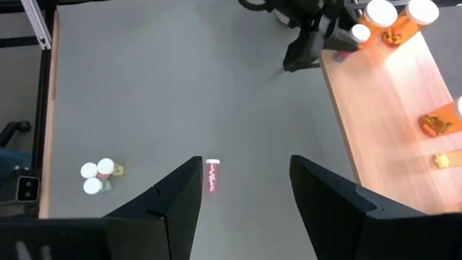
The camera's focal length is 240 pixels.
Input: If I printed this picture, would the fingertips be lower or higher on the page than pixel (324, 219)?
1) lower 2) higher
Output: 2
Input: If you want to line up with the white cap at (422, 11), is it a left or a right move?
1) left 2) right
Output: 2
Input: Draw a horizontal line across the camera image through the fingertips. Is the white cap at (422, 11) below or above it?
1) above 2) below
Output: 1
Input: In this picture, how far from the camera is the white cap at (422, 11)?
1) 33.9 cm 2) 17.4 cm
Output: 1
